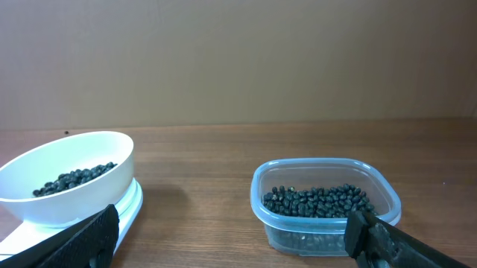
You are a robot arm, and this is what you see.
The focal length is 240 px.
- Along the line the hand is pointing, how far ahead of the fingertips does the scale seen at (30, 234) lie? In m, please.
= 0.156
- Is the bowl seen at (83, 151) still farther away than 0.6 m along the line the tool tip is pointing? Yes or no?
= no
- Is moving up or moving down in the wrist cam view what aims the gripper at the scale?
= down
